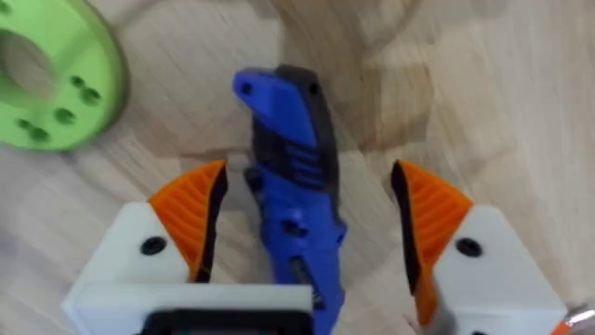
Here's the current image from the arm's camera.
Operator: Estimate the camera's range to the blue screwdriver at (293,194). In metres, please. Just the number.
Robot: 0.176
Operator: How far away from the viewer does the point at (466,125) sit? In metres, please. Just the number.
Robot: 0.219
Operator: depth of the point at (578,214)
In metres, please. Just the number.
Robot: 0.261
Operator: How long would a straight line from the point at (453,269) to the point at (528,220) be? In metres, please. Just the number.
Robot: 0.188
Operator: Is the point at (453,269) nearer to the camera than the point at (432,103), or the other way round?
Robot: point at (453,269)
